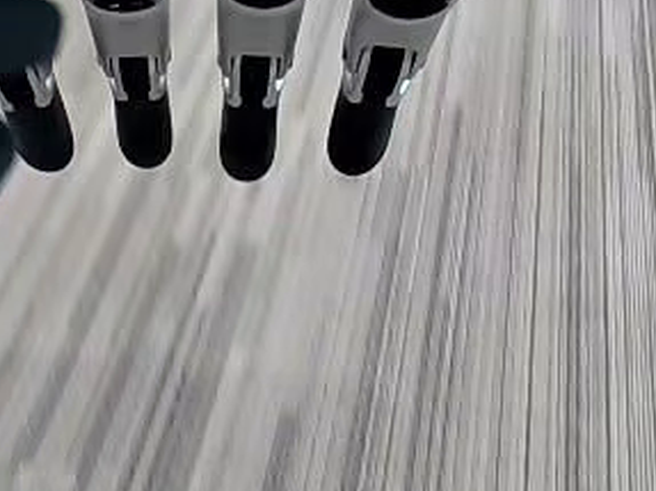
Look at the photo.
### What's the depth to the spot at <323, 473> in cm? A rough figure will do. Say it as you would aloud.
Sixty-three centimetres

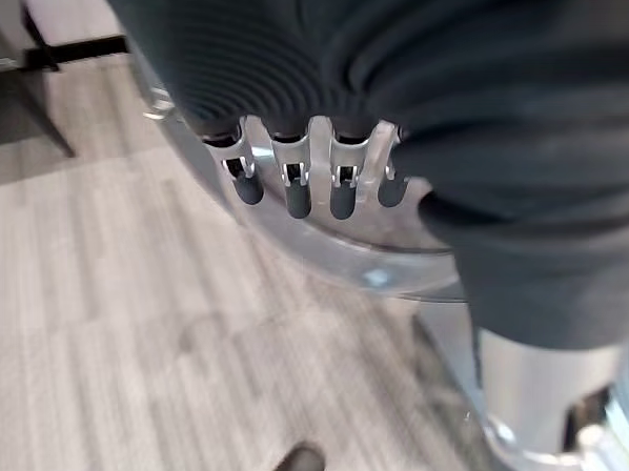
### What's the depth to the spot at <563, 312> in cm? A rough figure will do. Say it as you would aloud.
Seven centimetres

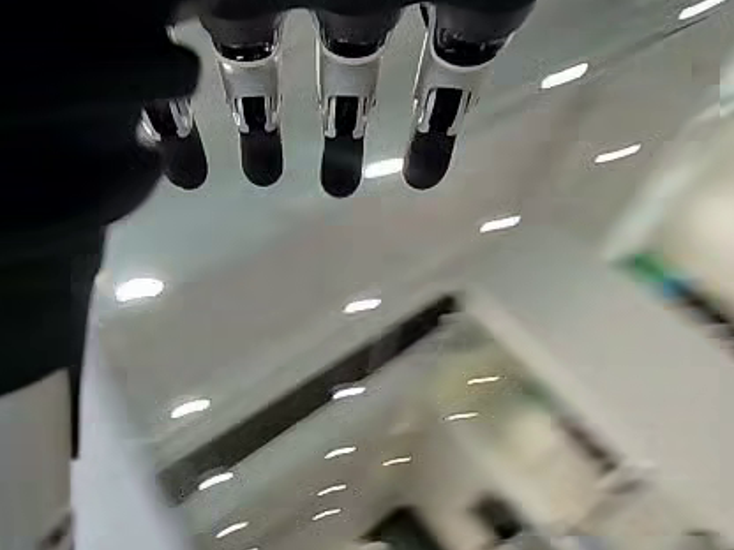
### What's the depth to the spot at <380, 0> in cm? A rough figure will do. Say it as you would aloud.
Eight centimetres

